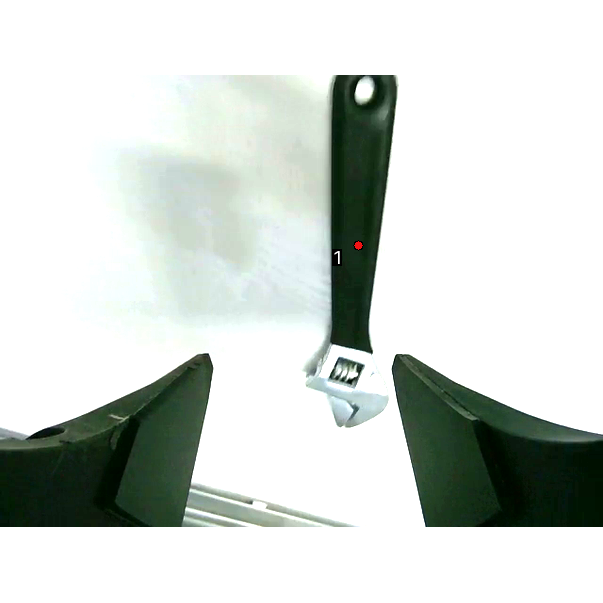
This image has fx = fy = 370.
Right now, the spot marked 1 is 61 millimetres from the gripper tips.
